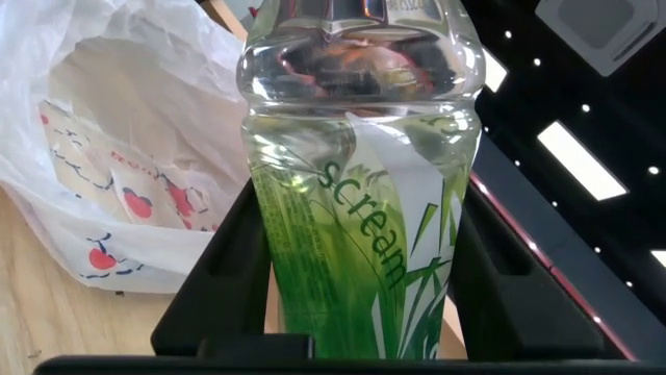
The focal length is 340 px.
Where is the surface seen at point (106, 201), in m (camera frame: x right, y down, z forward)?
(-0.196, 0.013, 0.294)

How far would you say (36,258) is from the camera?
203 mm

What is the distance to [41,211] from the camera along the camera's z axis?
18.3 cm

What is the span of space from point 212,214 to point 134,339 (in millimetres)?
226

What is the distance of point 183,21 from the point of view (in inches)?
15.48

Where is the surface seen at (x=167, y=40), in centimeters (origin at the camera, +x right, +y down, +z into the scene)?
(-19.6, -17.4, 40.2)

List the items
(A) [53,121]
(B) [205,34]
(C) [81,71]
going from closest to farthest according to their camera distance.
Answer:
(A) [53,121], (C) [81,71], (B) [205,34]

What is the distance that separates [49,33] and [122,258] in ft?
0.65

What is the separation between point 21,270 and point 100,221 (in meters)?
0.05

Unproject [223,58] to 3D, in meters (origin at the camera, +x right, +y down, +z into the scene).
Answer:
(-0.132, -0.156, 0.414)

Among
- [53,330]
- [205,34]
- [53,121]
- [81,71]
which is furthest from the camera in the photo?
[205,34]

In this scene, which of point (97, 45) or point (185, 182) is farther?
point (185, 182)

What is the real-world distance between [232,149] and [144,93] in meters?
0.13

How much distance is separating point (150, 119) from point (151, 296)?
26.4cm

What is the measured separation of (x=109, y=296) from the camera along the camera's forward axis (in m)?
0.23

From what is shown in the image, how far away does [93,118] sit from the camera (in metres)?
0.35

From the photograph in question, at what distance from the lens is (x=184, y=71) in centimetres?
42.6

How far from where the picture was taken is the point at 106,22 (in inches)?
12.65

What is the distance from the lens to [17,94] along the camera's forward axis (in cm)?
23.4

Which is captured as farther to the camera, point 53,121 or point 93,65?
point 93,65

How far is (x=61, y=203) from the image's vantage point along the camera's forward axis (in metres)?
0.20

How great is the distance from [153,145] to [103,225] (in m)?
0.26

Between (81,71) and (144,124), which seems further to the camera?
(144,124)
